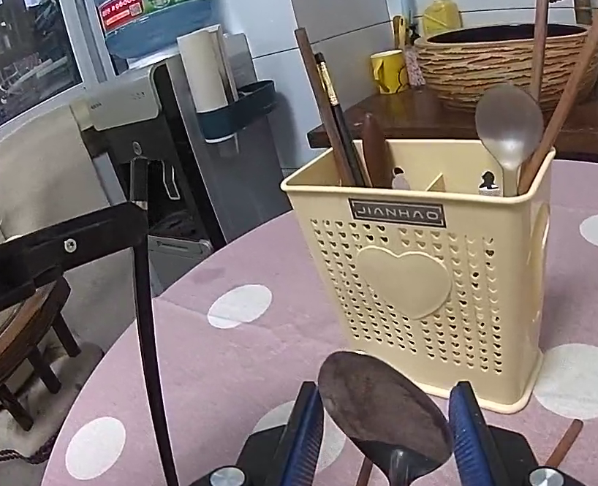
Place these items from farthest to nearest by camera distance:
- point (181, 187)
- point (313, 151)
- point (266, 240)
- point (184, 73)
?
1. point (313, 151)
2. point (181, 187)
3. point (184, 73)
4. point (266, 240)

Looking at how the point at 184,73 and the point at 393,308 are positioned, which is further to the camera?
the point at 184,73

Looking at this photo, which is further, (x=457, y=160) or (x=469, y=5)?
(x=469, y=5)

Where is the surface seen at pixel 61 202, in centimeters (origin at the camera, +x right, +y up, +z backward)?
(-60.5, 11.2, -102.2)

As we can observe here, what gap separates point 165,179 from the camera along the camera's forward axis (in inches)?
40.13

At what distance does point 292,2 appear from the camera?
874 millimetres

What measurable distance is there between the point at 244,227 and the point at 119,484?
0.822 metres

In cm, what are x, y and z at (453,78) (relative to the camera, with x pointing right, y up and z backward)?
(26.7, 30.3, -74.0)

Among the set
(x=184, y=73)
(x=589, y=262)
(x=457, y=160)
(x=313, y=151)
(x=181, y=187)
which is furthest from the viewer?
(x=313, y=151)

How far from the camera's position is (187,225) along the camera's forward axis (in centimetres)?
110.8

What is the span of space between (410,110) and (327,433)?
0.768m

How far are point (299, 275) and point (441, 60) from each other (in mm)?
515

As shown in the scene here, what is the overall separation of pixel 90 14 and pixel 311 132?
0.729m

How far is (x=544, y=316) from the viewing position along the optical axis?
0.306 metres

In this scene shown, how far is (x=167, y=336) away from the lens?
44.6cm

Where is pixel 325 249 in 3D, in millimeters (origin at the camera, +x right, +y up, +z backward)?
(16, -4, -265)

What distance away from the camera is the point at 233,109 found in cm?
87.7

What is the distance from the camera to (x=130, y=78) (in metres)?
0.866

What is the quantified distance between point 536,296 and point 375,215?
4.08 inches

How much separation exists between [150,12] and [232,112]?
306 mm

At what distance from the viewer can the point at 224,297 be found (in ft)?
1.566

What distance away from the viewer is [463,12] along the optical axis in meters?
1.017

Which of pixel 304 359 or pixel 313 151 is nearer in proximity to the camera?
pixel 304 359
